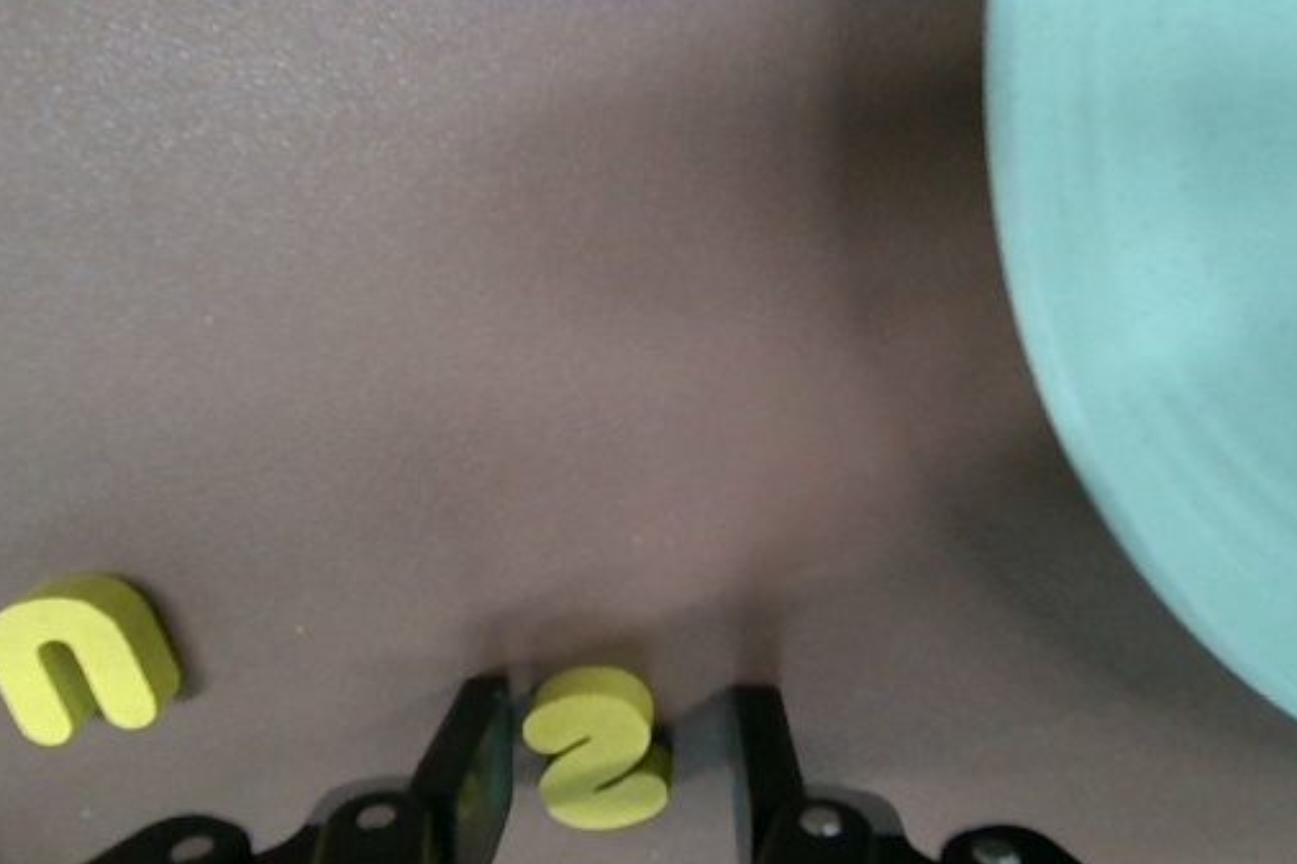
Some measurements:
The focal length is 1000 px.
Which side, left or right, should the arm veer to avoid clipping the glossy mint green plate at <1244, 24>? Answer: Left
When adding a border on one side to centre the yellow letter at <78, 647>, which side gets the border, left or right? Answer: Left
